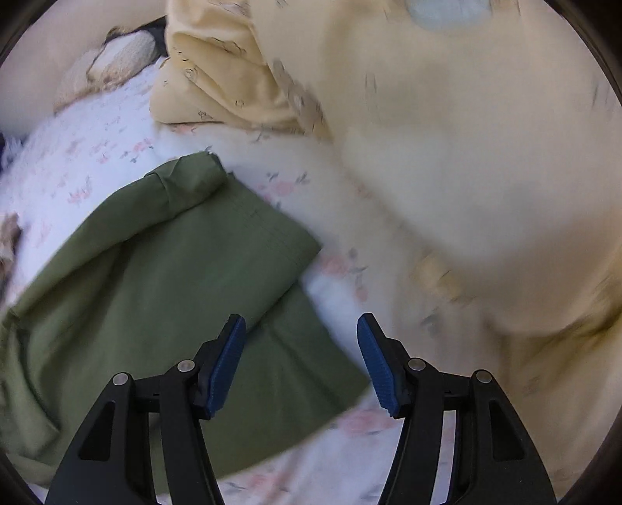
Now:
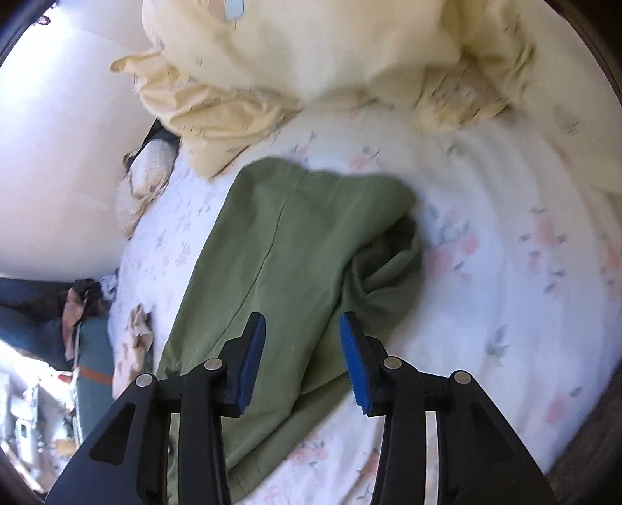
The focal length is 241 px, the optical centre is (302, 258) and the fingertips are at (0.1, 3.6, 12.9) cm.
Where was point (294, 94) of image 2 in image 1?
[334, 133]
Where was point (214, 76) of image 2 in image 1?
[273, 31]
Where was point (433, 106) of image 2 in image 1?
[445, 269]
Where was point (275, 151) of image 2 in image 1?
[249, 159]
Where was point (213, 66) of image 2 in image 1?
[294, 23]
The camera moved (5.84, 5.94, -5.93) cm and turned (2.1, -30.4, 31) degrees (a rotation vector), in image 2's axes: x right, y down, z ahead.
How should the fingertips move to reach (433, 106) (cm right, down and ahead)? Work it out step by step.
In image 1: (445, 269)
Lens distortion: large, but it has little effect on this depth
Corrected for the turn = (445, 269) rotated by (-2.1, 30.4, -31) degrees = (696, 107)
Disparity in x = 696 - 433 = 263 px
Pixels from centre = 696 - 302 = 394 px
Depth = (focal length * move right - pixels from centre * move ahead) / disparity = (241 * 5.84 - 394 * (-5.93)) / 263 = (1407.44 - (-2336.42)) / 263 = 3743.86 / 263 = 14.2 cm
Right of the camera: about 10.5 cm
Down from the camera: about -12.2 cm
Offset = (right, down, depth) - fingertips = (10.5, -12.2, 14.2) - (0.1, 3.6, 12.9) = (10.4, -15.8, 1.3) cm
Would the fingertips close on that exact spot? no
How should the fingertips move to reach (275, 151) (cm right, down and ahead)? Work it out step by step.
In image 1: (249, 159)
Lens distortion: too large to triangulate
Estimated depth: about 30.8 cm
Right of the camera: about -3.8 cm
Down from the camera: about -14.9 cm
Offset = (right, down, depth) - fingertips = (-3.8, -14.9, 30.8) - (0.1, 3.6, 12.9) = (-3.9, -18.5, 17.9) cm
Would the fingertips close on that exact spot? no
